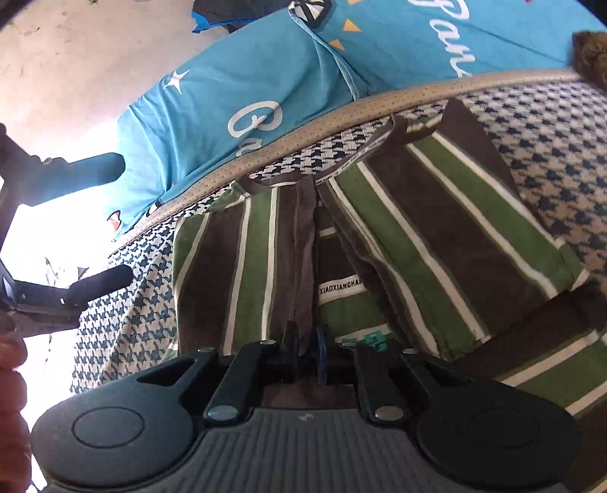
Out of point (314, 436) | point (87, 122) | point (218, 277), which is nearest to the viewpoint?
point (314, 436)

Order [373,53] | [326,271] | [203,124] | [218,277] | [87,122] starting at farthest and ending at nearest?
[87,122]
[203,124]
[373,53]
[218,277]
[326,271]

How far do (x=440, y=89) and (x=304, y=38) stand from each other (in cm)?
17.5

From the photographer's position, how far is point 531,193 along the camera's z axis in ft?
0.510

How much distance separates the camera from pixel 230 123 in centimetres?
33.6

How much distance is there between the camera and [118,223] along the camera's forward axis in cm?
43.1

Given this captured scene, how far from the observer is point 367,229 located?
195 millimetres

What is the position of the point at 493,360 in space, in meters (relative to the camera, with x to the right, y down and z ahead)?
(0.096, 0.050, 0.115)

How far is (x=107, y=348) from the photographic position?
27.2 centimetres

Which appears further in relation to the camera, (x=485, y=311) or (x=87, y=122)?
(x=87, y=122)

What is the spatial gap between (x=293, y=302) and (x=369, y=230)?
0.073 m

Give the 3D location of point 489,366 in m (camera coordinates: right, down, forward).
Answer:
(0.093, 0.052, 0.115)

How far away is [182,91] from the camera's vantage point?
31.0 cm

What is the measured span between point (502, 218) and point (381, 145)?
0.122m

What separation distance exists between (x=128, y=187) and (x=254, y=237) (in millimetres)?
318

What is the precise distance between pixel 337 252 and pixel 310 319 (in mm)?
52

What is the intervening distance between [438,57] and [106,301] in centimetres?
55.3

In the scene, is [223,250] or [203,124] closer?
[223,250]

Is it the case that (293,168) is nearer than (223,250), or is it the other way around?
(223,250)

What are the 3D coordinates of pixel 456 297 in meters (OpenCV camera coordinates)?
(0.086, 0.020, 0.144)

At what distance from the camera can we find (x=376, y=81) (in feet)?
0.936

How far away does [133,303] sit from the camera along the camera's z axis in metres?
0.280

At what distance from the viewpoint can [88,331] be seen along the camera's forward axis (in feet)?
1.014
